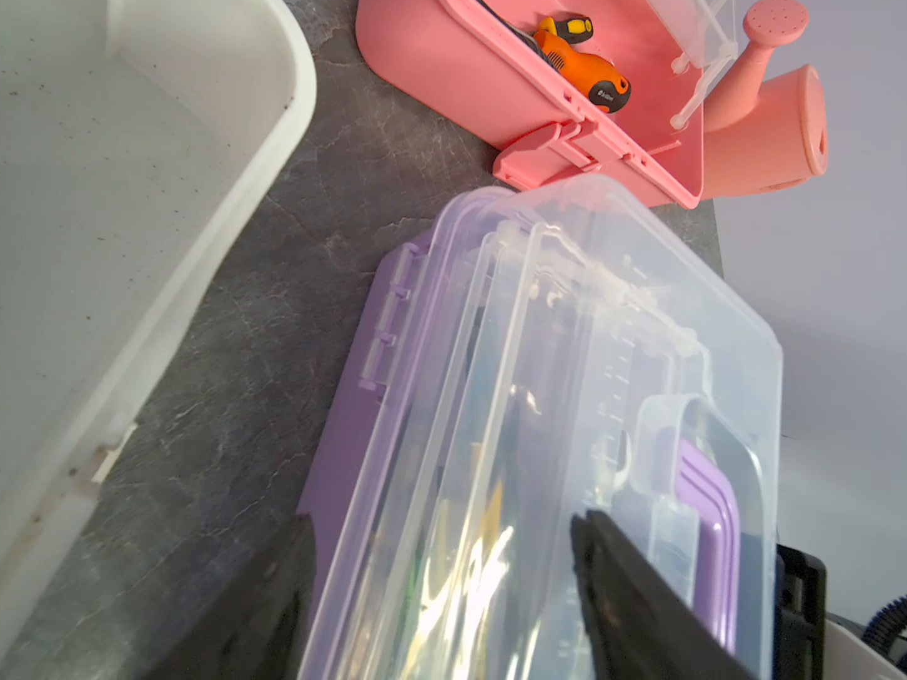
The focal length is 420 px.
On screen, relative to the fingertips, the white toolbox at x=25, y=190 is higher.
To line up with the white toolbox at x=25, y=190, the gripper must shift left.
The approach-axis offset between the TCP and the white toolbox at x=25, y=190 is 0.069 m.
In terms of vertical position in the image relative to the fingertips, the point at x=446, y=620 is further down.
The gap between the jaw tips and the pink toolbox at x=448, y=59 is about 0.183 m.
